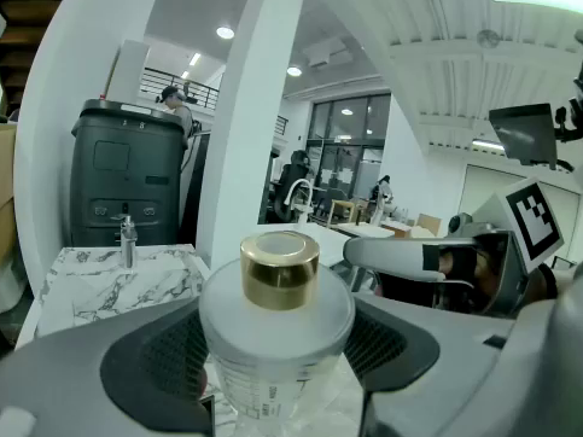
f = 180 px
How wide do my fingers need to spread to hold the gold cap in mm?
approximately 28 mm
In this picture, how far from the camera is the gold cap in mm?
approximately 56 mm
